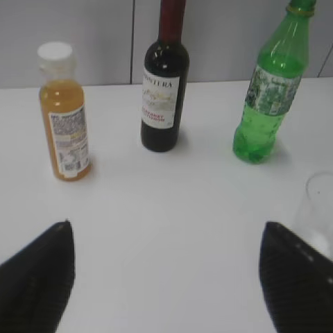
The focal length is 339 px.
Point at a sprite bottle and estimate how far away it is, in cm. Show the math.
Location: (268, 93)
Endpoints: (253, 70), (298, 87)
Size in the image = sqrt((298 - 253)^2 + (87 - 70)^2) = 48 px
Physical size: about 5.7 cm
Distance from the camera = focal length * physical size / size in the image = 339 * 5.7 / 48 = 40.3 cm
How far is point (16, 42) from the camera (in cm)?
55.9
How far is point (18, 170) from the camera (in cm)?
48.3
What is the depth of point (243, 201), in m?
0.475
